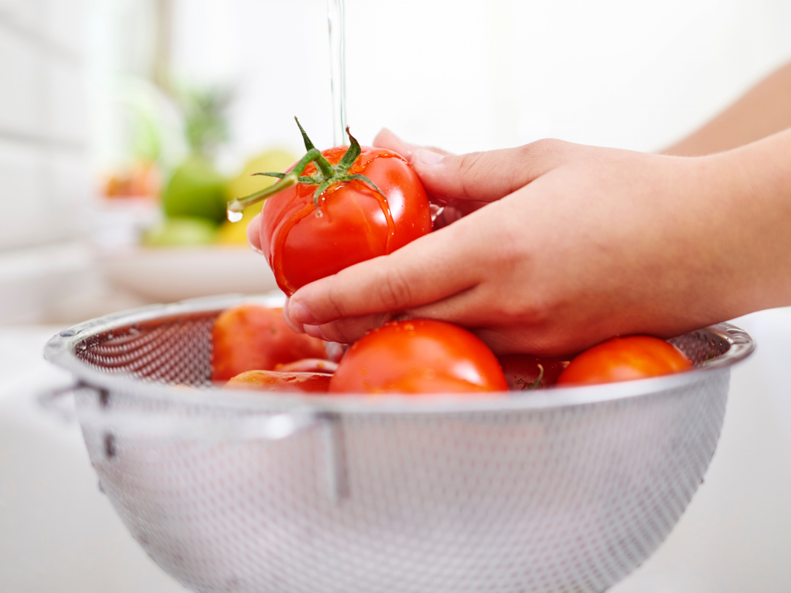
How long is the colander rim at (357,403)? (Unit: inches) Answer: Roughly 9.6 inches
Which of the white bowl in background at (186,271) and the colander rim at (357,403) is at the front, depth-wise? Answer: The colander rim
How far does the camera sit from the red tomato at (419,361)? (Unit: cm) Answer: Roughly 35.5 centimeters
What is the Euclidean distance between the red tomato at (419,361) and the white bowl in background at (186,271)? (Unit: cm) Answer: Roughly 58.4 centimeters
